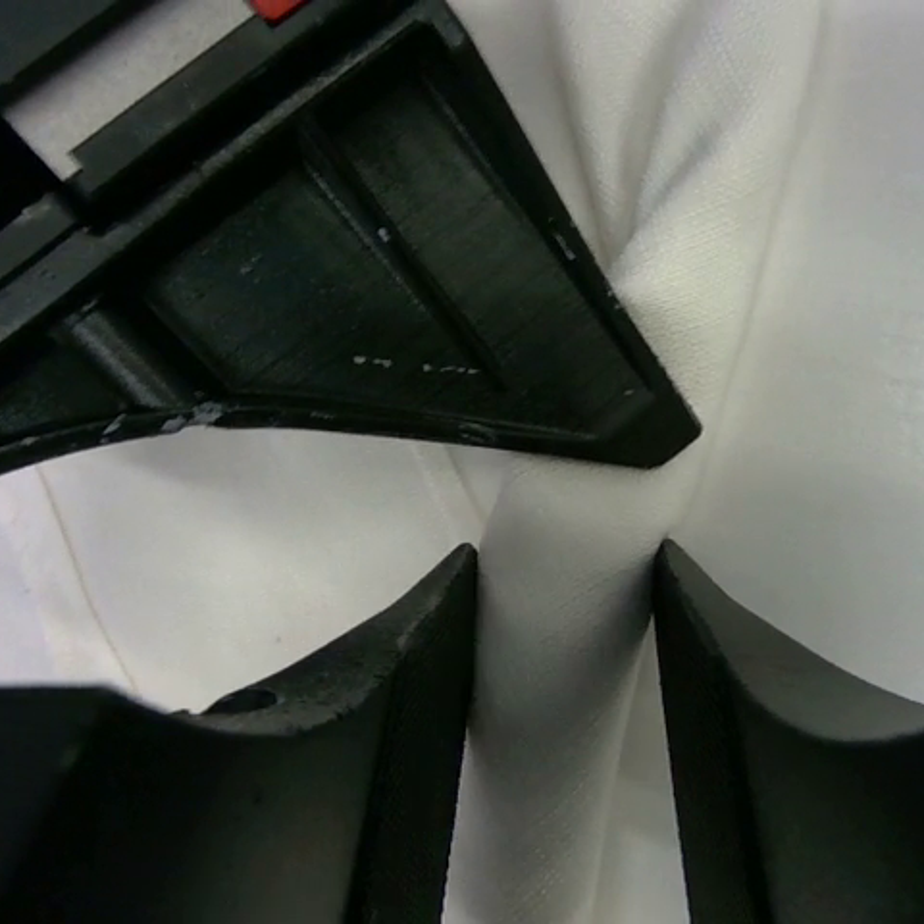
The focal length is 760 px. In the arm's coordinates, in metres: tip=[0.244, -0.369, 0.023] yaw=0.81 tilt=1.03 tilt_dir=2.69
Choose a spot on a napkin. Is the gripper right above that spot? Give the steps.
Napkin: pixel (713, 231)
Going straight down, the gripper lands at: (560, 559)
Error right in the picture: about 0.033 m
Error up in the picture: about 0.060 m
Picture right, in the arm's axes = (cos(yaw), sin(yaw)) = (cos(0.81), sin(0.81)) = (0.689, 0.724)
Picture up, in the arm's axes = (-sin(yaw), cos(yaw)) = (-0.724, 0.689)
Move = error right * picture right + error up * picture up = 0.033 * (0.689, 0.724) + 0.060 * (-0.724, 0.689) = (-0.021, 0.065) m
Target = tip + move = (0.244, -0.369) + (-0.021, 0.065) = (0.223, -0.304) m
Distance to move = sqrt((-0.021)^2 + 0.065^2) = 0.068 m
Lined up (within 0.02 m)? 0.068 >= 0.02, so no
